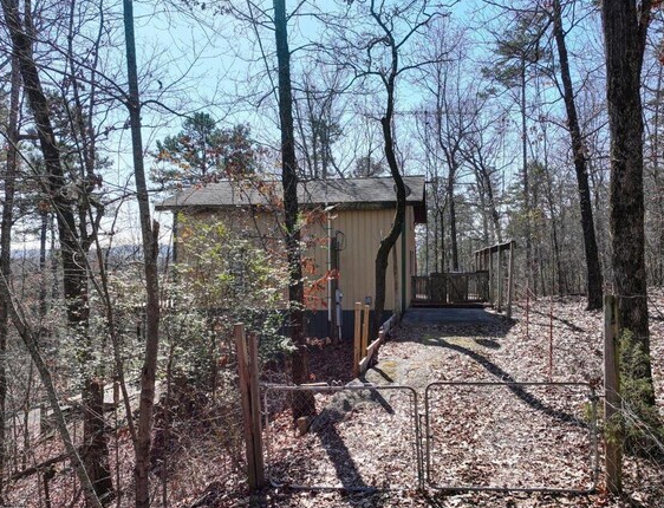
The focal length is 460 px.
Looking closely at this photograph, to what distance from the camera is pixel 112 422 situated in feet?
23.5

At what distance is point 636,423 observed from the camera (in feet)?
12.1

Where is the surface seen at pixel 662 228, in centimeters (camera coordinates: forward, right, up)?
(994, 725, 56)

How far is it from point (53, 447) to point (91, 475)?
1.40 m

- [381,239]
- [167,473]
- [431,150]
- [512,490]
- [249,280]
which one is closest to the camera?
[512,490]

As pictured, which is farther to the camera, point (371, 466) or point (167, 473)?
point (167, 473)

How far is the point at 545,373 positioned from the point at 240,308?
4913mm

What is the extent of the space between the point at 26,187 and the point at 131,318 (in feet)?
6.96

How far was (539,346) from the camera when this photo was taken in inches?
351

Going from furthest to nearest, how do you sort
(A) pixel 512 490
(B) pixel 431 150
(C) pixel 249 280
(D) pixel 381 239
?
(B) pixel 431 150 → (D) pixel 381 239 → (C) pixel 249 280 → (A) pixel 512 490

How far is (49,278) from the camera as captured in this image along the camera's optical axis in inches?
338

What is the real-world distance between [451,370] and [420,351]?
153 centimetres

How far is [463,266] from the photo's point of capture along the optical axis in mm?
48693

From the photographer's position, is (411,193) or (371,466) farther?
(411,193)

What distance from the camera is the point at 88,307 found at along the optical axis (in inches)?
254

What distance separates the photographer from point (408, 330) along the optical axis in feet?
39.0

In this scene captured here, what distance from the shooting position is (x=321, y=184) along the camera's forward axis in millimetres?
15352

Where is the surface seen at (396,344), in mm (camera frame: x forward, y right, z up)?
(10369, 1465, -2053)

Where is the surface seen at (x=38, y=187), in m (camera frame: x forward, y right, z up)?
(4.90, -3.05, 0.69)

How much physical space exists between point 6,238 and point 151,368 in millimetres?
5081

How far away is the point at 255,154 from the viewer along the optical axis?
823 cm

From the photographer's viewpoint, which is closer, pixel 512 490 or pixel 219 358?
pixel 512 490

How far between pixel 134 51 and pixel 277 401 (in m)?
6.06
